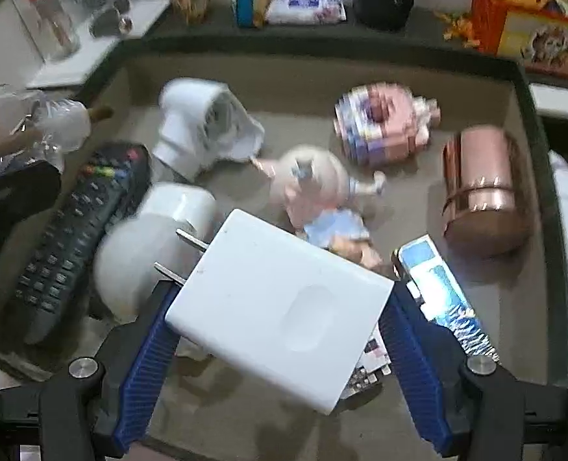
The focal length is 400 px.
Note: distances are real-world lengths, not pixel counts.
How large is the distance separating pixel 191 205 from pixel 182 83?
0.241 ft

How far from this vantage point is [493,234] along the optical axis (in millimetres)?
175

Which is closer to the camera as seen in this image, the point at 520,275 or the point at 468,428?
the point at 468,428

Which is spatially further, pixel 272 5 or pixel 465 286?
pixel 272 5

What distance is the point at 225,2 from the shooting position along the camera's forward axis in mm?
975

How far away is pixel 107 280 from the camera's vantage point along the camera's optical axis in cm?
14.4

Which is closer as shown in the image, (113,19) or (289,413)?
(289,413)

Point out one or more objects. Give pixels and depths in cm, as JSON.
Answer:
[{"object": "pig doll", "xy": [319, 192], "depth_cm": 18.5}, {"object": "copper tin", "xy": [485, 199], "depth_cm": 16.5}, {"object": "white power adapter", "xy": [280, 316], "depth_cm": 10.1}]

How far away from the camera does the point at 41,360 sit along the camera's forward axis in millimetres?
182

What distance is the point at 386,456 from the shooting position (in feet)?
0.493

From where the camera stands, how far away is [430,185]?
22.0 cm

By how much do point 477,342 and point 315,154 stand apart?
0.381 feet

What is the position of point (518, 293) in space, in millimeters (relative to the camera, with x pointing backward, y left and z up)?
(-169, -114, -33)

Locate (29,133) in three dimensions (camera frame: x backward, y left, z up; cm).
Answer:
(-12.7, 9.7, 3.5)

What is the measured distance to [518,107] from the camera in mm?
196

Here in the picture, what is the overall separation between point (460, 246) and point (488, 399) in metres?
0.134

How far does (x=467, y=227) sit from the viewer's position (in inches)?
6.96

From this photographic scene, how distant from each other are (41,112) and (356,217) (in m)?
0.145
